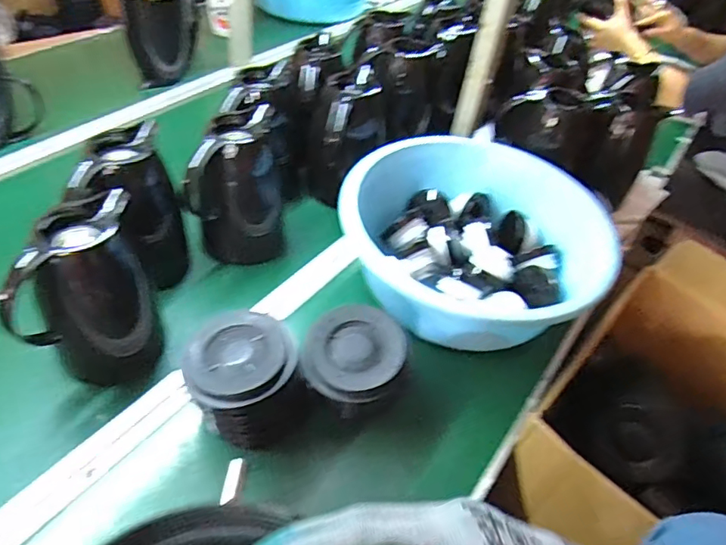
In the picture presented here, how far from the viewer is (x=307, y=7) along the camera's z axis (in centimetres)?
147.7

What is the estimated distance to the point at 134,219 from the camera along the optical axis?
684 mm

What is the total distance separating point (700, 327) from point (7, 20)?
1.813 meters

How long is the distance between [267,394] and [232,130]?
14.30 inches

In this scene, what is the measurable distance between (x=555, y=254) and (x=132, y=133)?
0.623 metres

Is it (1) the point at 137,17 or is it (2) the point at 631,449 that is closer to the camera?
(2) the point at 631,449

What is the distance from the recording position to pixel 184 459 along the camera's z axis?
1.954ft

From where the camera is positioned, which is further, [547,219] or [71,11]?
[71,11]

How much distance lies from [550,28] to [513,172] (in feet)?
1.418

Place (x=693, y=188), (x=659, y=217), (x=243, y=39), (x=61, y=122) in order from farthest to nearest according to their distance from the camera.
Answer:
(x=659, y=217), (x=693, y=188), (x=243, y=39), (x=61, y=122)

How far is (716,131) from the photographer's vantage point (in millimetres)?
1496

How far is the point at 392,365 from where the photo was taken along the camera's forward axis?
1.969 ft

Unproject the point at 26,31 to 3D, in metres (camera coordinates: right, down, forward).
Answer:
(-1.085, -0.776, 1.710)

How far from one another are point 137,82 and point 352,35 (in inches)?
17.69

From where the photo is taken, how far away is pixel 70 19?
5.900 ft

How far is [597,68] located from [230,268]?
1250 mm

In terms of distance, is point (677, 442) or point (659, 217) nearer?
point (677, 442)

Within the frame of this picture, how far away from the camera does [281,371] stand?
0.566m

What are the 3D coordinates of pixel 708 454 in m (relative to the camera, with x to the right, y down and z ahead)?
(0.466, 0.246, 0.718)

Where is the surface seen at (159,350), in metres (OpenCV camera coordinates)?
(-0.263, 0.101, 0.689)

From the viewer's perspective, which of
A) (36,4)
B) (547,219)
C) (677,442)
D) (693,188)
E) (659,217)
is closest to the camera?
(677,442)

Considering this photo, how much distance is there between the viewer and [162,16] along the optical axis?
1059mm

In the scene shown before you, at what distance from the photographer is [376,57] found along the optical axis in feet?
3.184
